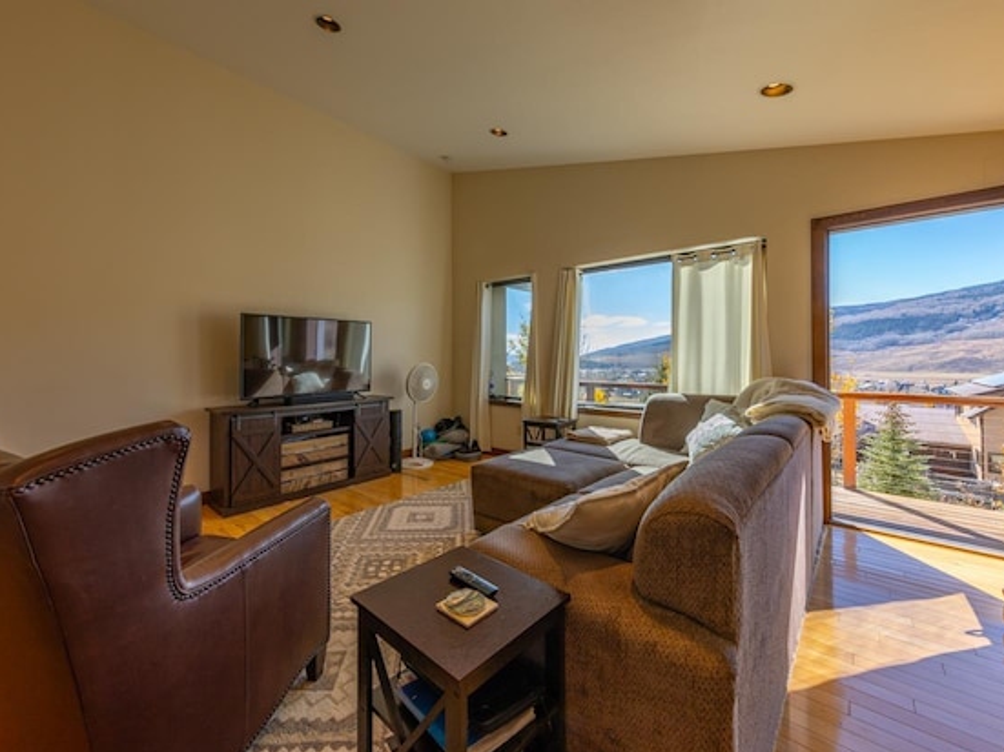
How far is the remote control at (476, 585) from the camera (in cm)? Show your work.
Edges: (450, 570), (498, 594)
Actual span across the line of sight ~ 13.0 cm
Apparent span = sqrt((498 - 450)**2 + (594 - 570)**2) = 54 px
Focal length ~ 450 px
Distance = focal length * actual span / apparent span = 450 * 13.0 / 54 = 108.3 cm
